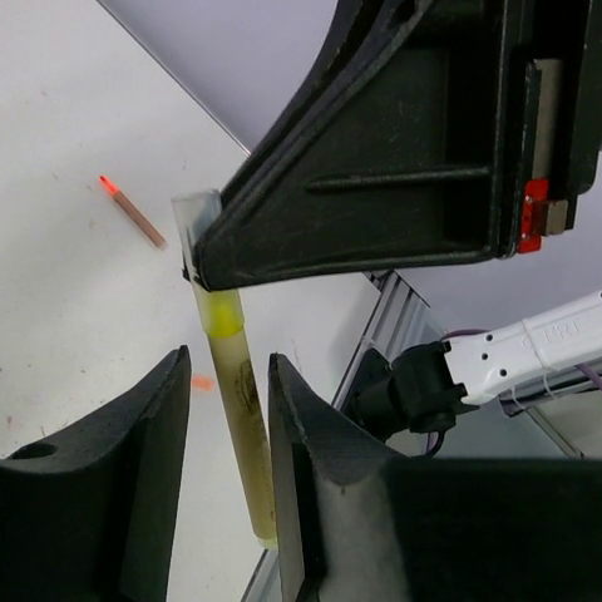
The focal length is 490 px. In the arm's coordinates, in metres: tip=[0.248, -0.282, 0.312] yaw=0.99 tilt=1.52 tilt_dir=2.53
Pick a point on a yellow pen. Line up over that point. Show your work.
Yellow pen: at (245, 428)
Spot straight below the gripper: (229, 362)
Offset right in the image ≈ 0.009 m
Offset up in the image ≈ -0.017 m
Image right, in the arm's axes = (cos(yaw), sin(yaw)) = (cos(0.99), sin(0.99)) = (0.549, 0.836)
Image up, in the arm's axes = (-sin(yaw), cos(yaw)) = (-0.836, 0.549)
Move = offset right · image right + offset up · image up = 0.009 · (0.549, 0.836) + (-0.017) · (-0.836, 0.549) = (0.019, -0.002) m
New position = tip + move = (0.248, -0.282) + (0.019, -0.002) = (0.267, -0.284) m
Distance to move = √(0.019² + (-0.002)²) = 0.019 m
Lined up to begin with (within 0.02 m)? 0.019 < 0.02, so yes
